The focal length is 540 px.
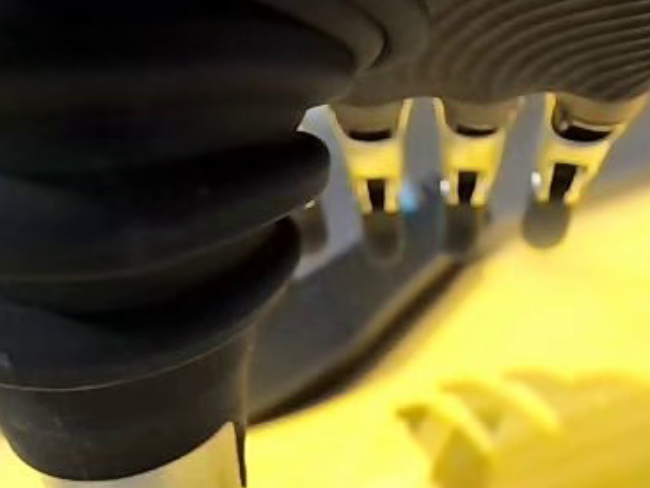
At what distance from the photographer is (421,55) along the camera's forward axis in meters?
0.087

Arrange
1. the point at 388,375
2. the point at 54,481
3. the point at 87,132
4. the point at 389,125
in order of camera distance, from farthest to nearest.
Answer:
the point at 388,375 → the point at 389,125 → the point at 54,481 → the point at 87,132

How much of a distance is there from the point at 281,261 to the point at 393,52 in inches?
1.27

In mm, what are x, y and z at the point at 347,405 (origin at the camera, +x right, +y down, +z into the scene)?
(9, 67, 218)

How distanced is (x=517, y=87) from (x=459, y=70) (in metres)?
0.011

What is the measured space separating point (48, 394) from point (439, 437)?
5.28 inches

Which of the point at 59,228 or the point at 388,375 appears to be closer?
the point at 59,228

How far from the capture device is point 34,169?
4.9 cm

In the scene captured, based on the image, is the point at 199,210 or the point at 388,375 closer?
the point at 199,210

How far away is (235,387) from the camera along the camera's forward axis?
2.81 inches

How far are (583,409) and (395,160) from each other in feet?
0.317

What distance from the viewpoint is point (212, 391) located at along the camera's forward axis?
68 millimetres

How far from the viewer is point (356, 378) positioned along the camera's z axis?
0.785 ft

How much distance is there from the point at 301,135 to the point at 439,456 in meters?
0.125

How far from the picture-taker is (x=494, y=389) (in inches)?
7.23

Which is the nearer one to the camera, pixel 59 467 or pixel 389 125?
pixel 59 467

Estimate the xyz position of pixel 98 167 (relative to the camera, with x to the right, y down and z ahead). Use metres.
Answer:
(-0.019, -0.006, 0.050)

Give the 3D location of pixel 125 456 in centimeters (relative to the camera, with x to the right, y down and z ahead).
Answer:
(-2.4, 2.6, 6.6)

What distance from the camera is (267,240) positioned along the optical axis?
0.068 meters

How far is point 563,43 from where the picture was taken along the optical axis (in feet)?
0.262

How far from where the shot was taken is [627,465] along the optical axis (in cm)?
14.8

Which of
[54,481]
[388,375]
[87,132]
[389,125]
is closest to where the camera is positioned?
[87,132]

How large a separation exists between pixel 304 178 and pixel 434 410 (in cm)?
14.4
